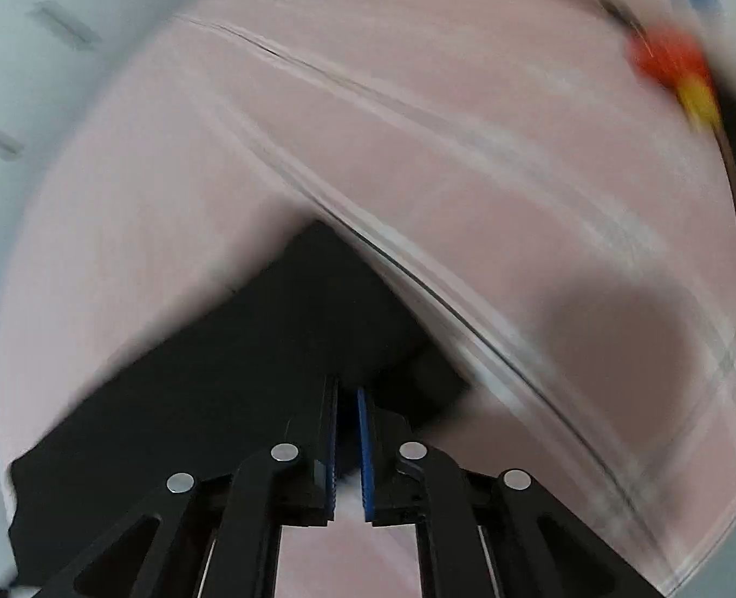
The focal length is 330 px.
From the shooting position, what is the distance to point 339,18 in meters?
0.182

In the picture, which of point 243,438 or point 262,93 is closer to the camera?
point 243,438

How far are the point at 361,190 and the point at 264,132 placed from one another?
0.081m

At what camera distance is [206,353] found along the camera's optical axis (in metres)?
0.141

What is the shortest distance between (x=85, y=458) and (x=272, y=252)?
7.55 inches

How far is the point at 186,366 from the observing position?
14.3cm

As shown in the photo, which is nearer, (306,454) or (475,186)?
(306,454)

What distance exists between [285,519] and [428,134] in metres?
0.144

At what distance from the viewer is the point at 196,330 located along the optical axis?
14.7 cm

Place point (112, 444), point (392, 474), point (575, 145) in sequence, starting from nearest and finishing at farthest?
point (392, 474) < point (575, 145) < point (112, 444)

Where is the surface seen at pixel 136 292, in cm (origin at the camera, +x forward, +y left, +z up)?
(17.5, 14.5, 0.4)

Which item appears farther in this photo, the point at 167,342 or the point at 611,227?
the point at 167,342

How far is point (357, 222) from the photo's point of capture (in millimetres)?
132

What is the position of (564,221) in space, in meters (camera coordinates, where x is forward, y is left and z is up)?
(0.102, -0.069, 0.027)

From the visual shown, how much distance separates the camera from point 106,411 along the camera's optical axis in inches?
6.04

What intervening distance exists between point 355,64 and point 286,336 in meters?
0.153

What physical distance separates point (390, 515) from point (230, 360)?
0.099 meters

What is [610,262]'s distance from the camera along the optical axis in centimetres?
9.3

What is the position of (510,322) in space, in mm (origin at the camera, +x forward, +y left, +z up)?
(102, -46, -8)

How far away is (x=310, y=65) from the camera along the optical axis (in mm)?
172

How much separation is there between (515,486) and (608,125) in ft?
0.454

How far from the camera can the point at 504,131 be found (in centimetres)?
11.8

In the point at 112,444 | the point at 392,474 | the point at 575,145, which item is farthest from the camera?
the point at 112,444
